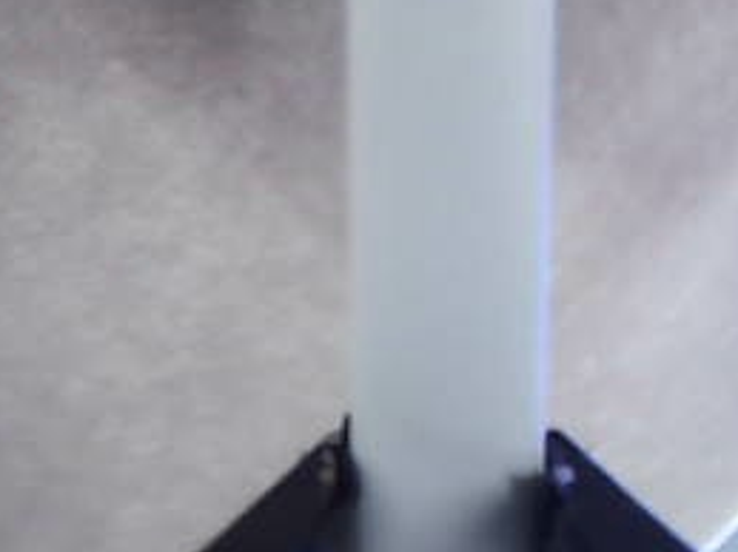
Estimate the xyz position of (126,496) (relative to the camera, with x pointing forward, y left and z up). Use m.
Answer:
(0.279, 0.051, -0.046)

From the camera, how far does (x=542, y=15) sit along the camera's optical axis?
0.107 m

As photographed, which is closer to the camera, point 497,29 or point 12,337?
point 497,29

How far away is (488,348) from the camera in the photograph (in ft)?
0.367

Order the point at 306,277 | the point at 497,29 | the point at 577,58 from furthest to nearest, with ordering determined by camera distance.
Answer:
the point at 306,277 > the point at 577,58 > the point at 497,29

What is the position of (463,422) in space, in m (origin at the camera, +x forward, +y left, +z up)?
(0.114, -0.008, -0.013)

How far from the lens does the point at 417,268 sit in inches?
4.38

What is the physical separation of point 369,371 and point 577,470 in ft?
0.072

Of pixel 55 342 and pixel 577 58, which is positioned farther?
pixel 55 342

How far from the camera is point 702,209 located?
0.789ft

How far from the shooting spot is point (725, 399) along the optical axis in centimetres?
24.8

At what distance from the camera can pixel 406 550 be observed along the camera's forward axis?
0.117m

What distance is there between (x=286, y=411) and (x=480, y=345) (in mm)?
159

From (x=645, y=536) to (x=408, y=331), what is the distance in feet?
0.086

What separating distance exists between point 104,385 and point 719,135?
135 millimetres

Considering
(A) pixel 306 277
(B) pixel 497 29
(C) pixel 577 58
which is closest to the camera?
(B) pixel 497 29

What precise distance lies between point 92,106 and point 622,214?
0.349 feet

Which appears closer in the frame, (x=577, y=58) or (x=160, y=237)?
(x=577, y=58)

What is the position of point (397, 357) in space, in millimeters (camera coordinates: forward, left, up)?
(113, -3, -7)

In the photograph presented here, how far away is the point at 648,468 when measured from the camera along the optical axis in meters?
0.255

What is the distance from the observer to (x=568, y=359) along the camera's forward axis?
253 millimetres

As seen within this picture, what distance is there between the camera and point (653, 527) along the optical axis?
107mm

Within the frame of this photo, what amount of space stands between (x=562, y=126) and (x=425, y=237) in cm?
13.8
